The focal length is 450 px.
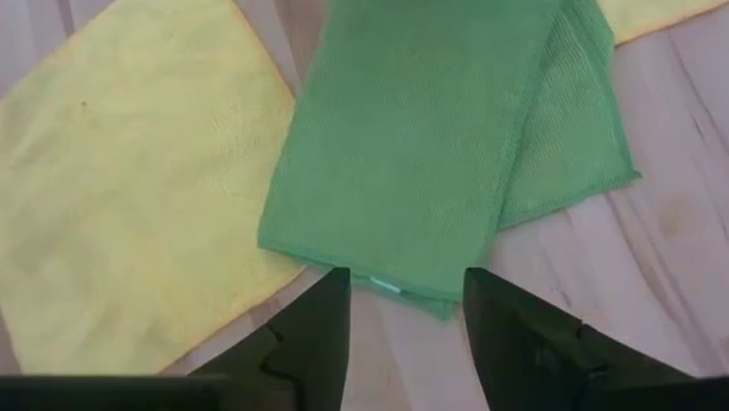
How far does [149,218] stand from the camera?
13.44 inches

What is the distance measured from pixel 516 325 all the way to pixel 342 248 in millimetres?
228

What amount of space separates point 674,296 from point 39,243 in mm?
453

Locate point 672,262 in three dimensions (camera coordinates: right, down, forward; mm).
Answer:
(177, 33, 257)

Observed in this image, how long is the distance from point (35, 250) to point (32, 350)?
0.079 m

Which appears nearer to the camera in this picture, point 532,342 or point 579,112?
point 532,342

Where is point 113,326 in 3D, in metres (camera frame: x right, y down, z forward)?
(-0.188, 0.091, 0.335)

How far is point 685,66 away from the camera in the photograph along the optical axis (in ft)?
0.892

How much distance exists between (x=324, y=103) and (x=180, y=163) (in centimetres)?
12.2

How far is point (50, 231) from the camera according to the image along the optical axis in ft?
1.185

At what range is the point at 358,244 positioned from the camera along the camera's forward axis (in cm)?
29.9

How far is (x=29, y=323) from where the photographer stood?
35.3cm

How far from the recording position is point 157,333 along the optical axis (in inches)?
12.82

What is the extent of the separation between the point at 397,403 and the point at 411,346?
3.6 centimetres

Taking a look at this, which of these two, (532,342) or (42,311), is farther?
(42,311)

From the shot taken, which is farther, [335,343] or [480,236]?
[480,236]

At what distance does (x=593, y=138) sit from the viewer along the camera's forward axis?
0.273 meters

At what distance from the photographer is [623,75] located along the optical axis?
280 mm

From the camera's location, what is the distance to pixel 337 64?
0.319 m

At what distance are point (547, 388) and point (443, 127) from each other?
0.808 ft

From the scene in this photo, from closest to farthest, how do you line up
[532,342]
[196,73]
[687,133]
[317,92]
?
1. [532,342]
2. [687,133]
3. [317,92]
4. [196,73]

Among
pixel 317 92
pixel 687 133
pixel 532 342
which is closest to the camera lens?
pixel 532 342

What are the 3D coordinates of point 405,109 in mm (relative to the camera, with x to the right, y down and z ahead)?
(28, -65, 305)
